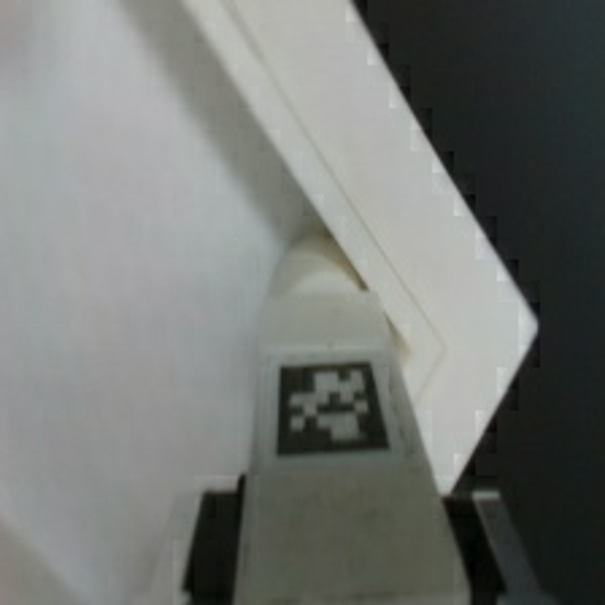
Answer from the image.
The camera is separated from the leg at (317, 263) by 5 inches.
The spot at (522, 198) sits 6 inches from the camera.
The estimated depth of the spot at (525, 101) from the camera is 6 inches.
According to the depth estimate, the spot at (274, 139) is 4 inches from the camera.
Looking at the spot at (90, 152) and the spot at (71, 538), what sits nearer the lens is the spot at (90, 152).
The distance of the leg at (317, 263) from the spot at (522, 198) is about 3 inches.
